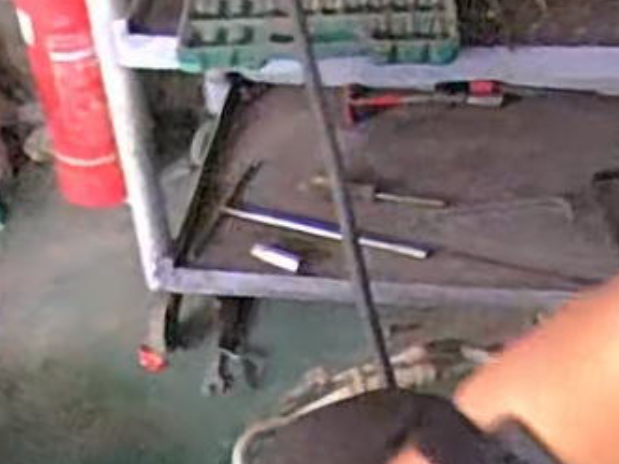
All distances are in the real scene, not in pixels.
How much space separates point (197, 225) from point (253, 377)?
20.5cm

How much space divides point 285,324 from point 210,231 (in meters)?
0.15

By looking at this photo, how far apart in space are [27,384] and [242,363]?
0.909 ft

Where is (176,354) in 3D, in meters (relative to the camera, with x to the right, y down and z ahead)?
(-0.171, 0.158, 1.406)

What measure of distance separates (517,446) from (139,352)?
111.2 cm

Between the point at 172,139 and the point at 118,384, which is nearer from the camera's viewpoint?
the point at 118,384

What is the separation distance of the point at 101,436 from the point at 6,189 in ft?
1.57

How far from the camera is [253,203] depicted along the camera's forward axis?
1433mm

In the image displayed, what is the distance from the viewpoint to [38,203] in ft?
5.45

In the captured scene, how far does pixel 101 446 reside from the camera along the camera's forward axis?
131.9 centimetres

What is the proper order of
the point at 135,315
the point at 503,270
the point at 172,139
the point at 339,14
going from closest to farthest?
the point at 339,14
the point at 503,270
the point at 135,315
the point at 172,139

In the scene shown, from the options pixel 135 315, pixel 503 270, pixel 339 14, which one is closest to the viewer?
pixel 339 14

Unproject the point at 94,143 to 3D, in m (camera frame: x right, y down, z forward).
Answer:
(-0.301, -0.124, 1.525)

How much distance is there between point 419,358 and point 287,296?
21.3 cm

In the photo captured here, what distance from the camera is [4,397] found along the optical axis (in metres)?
1.36

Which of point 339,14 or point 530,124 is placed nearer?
point 339,14

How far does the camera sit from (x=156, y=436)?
4.388ft

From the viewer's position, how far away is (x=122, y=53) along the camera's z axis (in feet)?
3.73

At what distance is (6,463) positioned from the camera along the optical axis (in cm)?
127.6

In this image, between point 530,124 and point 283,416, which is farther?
point 530,124

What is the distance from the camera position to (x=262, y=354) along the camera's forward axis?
1.40 m

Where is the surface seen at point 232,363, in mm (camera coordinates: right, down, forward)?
(-97, 167, 1387)

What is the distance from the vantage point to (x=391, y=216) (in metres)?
1.42
